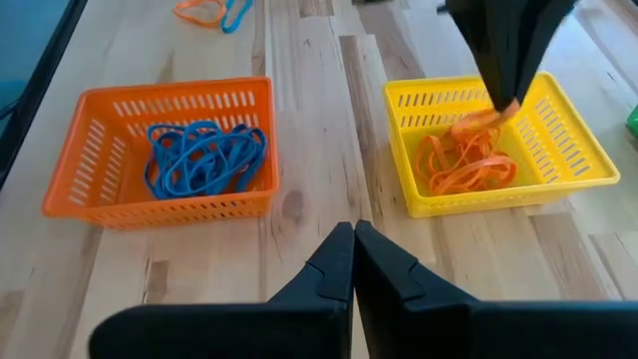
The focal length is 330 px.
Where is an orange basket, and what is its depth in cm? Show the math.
Position in the image: (98, 193)
Edges: (152, 84), (163, 225)
Span in the image = √((163 − 152)² + (225 − 84)²) = 141 px
Real span ≈ 11.4 cm
Distance from the camera = focal length × real span / span in the image = 330 × 11.4 / 141 = 26.7 cm
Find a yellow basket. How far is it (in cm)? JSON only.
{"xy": [550, 144], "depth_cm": 27.6}
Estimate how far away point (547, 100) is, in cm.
27.8
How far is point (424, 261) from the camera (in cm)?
25.3
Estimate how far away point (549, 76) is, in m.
0.275
